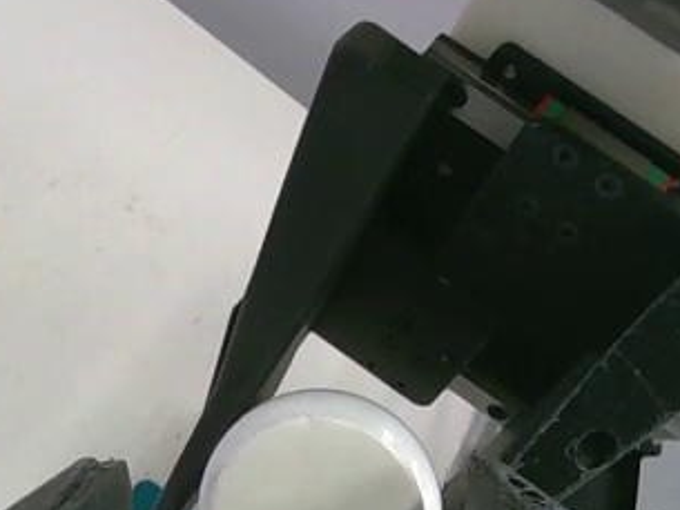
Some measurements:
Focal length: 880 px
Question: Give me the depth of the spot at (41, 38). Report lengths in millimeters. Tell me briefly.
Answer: The z-distance from the camera to the spot at (41, 38) is 588 mm.

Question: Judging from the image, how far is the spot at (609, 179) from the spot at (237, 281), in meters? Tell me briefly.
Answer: Straight-line distance, the spot at (609, 179) to the spot at (237, 281): 0.394 m.

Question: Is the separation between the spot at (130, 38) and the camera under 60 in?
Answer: yes

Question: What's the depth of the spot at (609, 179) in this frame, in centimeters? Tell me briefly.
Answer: In camera coordinates, the spot at (609, 179) has a depth of 17.3 cm.

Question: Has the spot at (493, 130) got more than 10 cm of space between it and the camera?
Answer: yes

